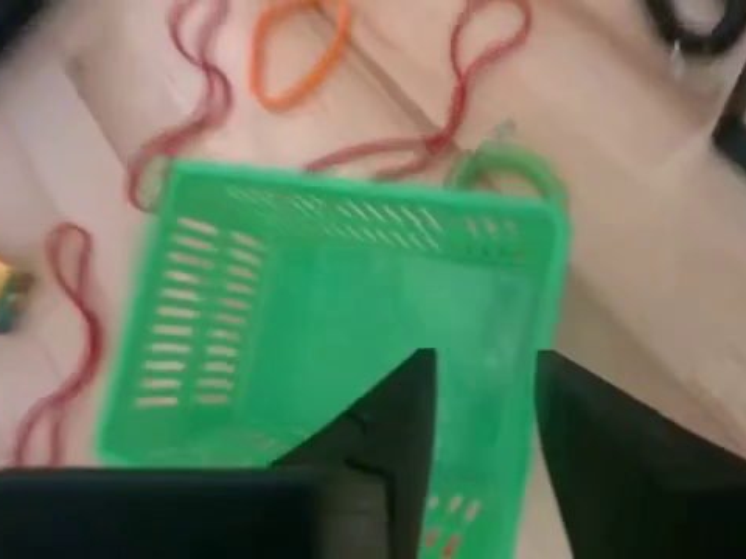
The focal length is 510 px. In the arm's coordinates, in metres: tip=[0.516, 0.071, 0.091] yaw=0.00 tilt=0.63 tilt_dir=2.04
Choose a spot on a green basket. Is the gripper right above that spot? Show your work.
Green basket: pixel (314, 274)
Where the gripper would land: (548, 374)
Error right in the image ≈ -0.102 m
Error up in the image ≈ 0.045 m
Image right, in the arm's axes = (cos(yaw), sin(yaw)) = (cos(0.00), sin(0.00)) = (1.000, 0.000)
Image up, in the arm's axes = (-sin(yaw), cos(yaw)) = (0.000, 1.000)
Move = error right × image right + error up × image up = -0.102 × (1.000, 0.000) + 0.045 × (0.000, 1.000) = (-0.102, 0.045) m
New position = tip + move = (0.516, 0.071) + (-0.102, 0.045) = (0.414, 0.116) m
Length of the move = √((-0.102)² + 0.045²) = 0.111 m
Lined up (within 0.02 m)? 0.111 ≥ 0.02, so no
